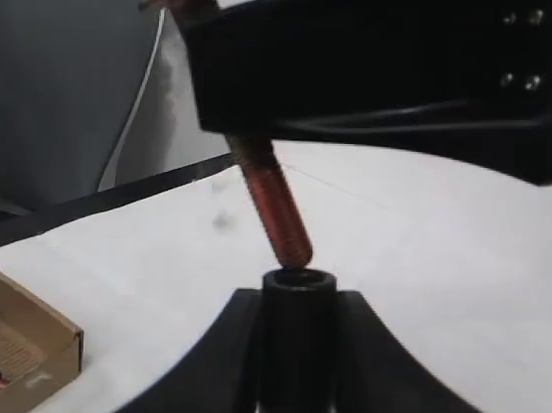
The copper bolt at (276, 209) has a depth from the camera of 11.2 cm.
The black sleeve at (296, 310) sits 10.4 cm from the camera.
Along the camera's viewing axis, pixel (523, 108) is 9.2 cm out.
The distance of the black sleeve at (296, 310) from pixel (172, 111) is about 85.3 cm.
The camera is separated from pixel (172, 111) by 91.0 cm.
